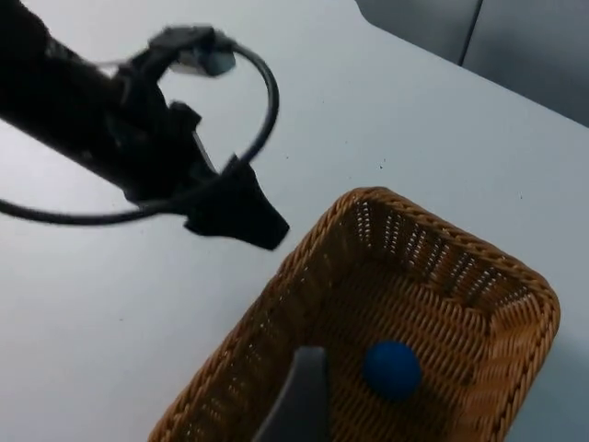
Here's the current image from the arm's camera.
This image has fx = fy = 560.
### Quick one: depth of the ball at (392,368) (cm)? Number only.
43.4

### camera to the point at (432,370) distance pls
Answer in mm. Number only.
473

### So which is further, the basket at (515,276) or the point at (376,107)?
point at (376,107)

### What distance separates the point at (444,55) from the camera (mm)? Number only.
733

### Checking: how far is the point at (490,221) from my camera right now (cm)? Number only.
55.8

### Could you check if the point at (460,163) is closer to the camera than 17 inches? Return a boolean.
False

